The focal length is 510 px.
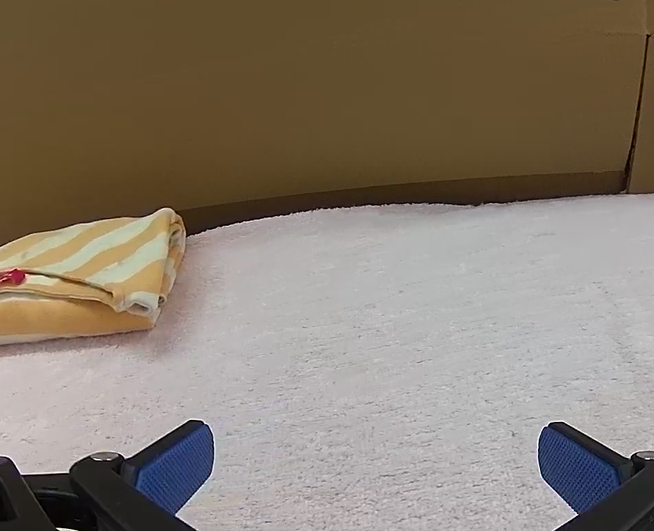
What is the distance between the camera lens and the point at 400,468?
0.19 metres

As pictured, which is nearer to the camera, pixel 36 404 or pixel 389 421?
pixel 389 421

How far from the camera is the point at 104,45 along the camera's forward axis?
0.37 meters

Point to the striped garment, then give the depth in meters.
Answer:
(52, 284), 0.314 meters

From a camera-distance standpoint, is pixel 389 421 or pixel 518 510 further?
pixel 389 421

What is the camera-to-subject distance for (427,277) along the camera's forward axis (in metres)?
0.32

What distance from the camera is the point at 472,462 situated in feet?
0.62

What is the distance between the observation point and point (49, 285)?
0.31m

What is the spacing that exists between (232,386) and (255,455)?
0.05 m

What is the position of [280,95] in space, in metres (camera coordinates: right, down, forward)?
(-0.039, -0.137, 0.399)

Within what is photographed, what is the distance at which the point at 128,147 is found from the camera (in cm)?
42.0

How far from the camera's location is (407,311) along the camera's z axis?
29.3 cm

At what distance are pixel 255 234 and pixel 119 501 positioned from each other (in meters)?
0.34

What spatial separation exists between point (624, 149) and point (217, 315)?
0.38 m

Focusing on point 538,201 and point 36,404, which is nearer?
point 36,404

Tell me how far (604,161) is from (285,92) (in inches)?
11.55

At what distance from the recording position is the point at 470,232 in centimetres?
36.8

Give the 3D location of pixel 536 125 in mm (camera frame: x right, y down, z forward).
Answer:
(176, -124, 405)
